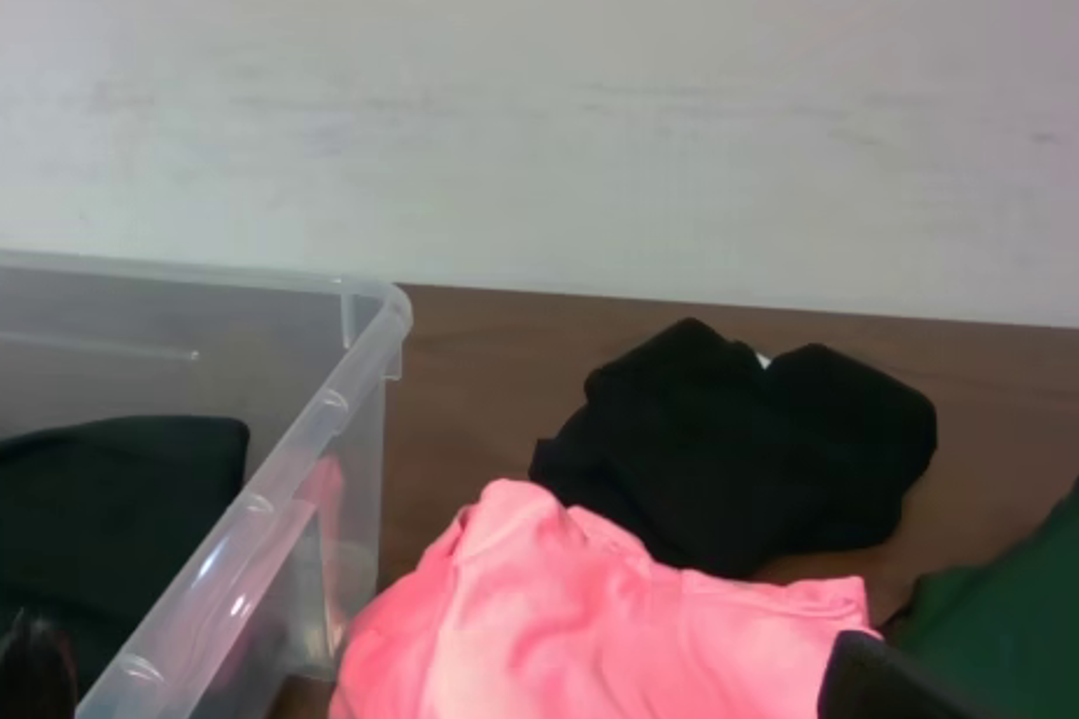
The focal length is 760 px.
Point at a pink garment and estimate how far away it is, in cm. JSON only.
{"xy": [585, 680], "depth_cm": 23.5}
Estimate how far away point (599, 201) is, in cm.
56.7
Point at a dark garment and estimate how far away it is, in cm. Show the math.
Position in the image: (746, 461)
Endpoints: (593, 374), (893, 530)
Apparent span = sqrt((893 - 593)^2 + (530 - 374)^2) = 338 px
Real span: about 15.7 cm
Distance = focal length * real span / apparent span = 760 * 15.7 / 338 = 35.3 cm
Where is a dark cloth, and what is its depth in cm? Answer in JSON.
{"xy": [1052, 629], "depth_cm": 23.8}
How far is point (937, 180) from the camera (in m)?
0.514
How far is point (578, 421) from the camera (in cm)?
38.6
